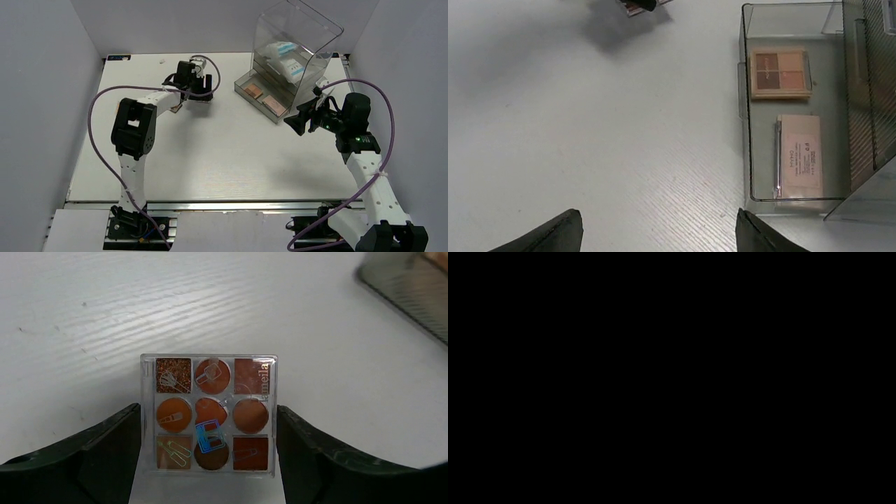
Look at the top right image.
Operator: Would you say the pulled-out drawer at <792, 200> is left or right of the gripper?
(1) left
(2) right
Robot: (2)
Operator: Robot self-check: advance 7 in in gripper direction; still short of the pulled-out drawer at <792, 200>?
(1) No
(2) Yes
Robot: (1)
